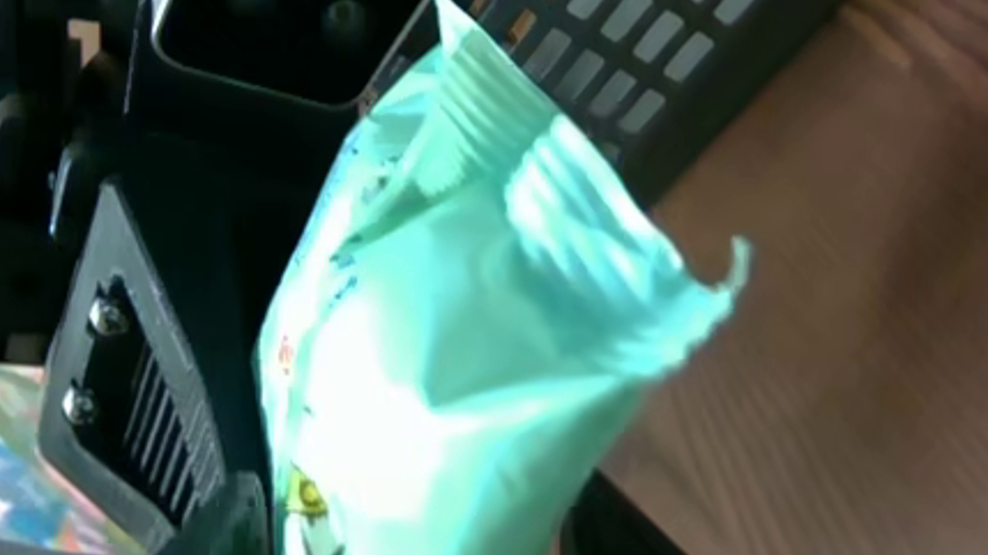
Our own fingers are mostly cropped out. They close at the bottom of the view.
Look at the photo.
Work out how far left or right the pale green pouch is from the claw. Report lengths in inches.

Right by 0.4 inches.

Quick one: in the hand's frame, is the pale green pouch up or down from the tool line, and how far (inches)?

Up by 1.4 inches.

